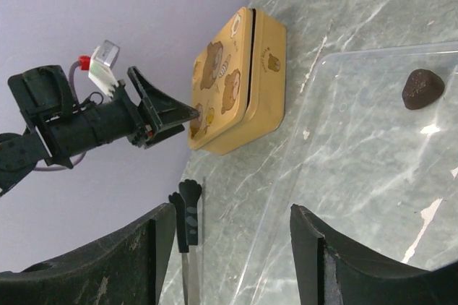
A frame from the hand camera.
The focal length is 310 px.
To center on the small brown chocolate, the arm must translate right.
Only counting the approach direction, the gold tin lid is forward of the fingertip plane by 34.4 cm.
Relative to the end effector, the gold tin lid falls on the left.
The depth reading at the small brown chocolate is 25.9 cm.
